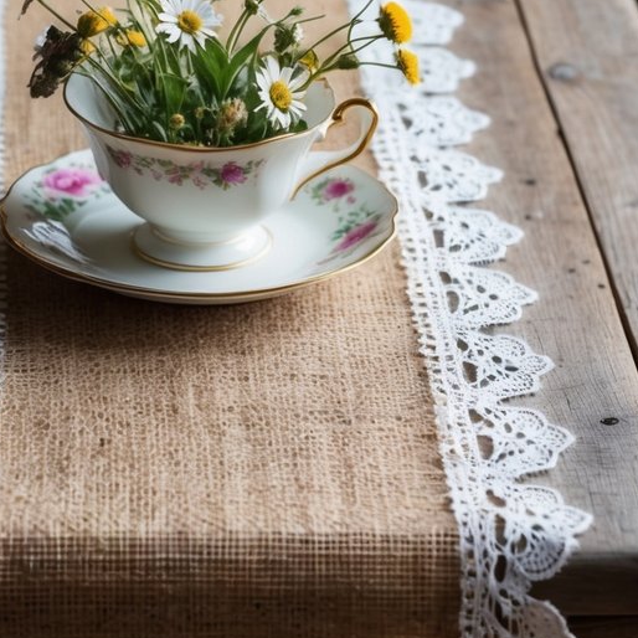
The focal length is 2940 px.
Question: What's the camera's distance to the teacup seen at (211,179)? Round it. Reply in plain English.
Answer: From where the picture was taken, the teacup seen at (211,179) is about 113cm away.

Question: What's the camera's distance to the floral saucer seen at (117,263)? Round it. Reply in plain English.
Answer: From where the picture was taken, the floral saucer seen at (117,263) is about 116cm away.

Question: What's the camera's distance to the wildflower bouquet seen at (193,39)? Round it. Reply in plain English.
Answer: From where the picture was taken, the wildflower bouquet seen at (193,39) is about 114cm away.

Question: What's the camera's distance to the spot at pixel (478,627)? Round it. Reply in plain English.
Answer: From where the picture was taken, the spot at pixel (478,627) is about 104cm away.

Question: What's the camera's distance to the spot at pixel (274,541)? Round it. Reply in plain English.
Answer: From where the picture was taken, the spot at pixel (274,541) is about 104cm away.

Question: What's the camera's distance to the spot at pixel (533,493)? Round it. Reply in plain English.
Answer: From where the picture was taken, the spot at pixel (533,493) is about 106cm away.

